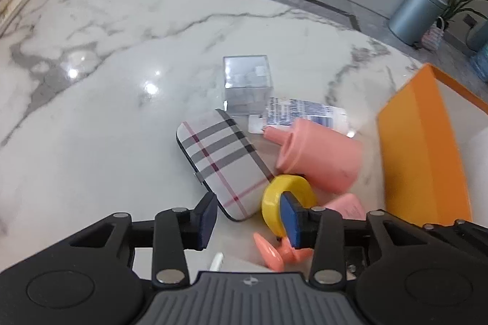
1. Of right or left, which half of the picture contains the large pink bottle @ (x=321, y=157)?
right
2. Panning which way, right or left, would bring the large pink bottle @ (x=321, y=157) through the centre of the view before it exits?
right
